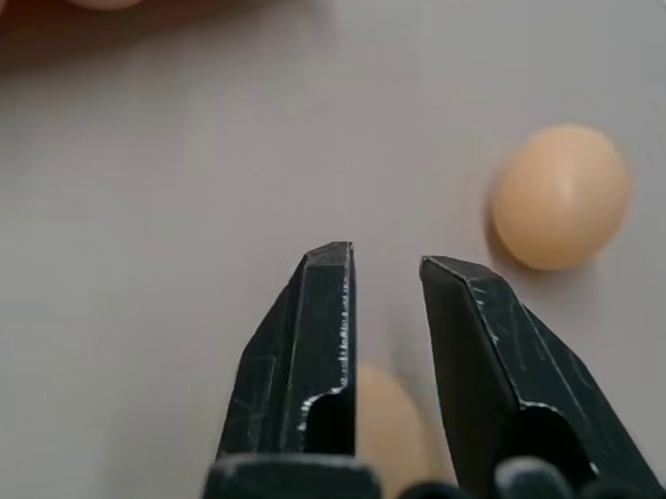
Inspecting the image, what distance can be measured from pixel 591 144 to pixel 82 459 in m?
0.150

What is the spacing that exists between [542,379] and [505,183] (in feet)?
0.340

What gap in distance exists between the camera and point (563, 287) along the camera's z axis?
0.528 feet

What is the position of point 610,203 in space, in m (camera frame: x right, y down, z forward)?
(0.078, -0.013, 0.144)

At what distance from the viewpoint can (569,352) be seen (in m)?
0.066

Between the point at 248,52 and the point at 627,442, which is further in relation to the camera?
the point at 248,52

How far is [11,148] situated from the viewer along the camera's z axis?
132mm

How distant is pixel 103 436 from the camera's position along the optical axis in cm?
11.1

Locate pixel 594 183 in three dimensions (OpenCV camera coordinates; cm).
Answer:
(7.3, -1.8, 14.3)

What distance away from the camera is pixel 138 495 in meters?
0.108

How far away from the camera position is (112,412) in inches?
4.47

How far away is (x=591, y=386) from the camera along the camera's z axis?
0.208ft

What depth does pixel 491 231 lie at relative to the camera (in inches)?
6.35

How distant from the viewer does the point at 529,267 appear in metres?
0.159

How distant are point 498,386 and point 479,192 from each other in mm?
111

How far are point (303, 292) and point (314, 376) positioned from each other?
0.049 ft

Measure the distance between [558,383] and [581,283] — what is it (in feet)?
0.369

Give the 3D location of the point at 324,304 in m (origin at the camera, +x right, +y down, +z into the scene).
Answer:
(-0.001, 0.007, 0.072)

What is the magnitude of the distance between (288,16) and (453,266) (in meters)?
0.128

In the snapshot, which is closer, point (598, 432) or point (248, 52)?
point (598, 432)

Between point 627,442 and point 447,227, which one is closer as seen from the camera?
point 627,442
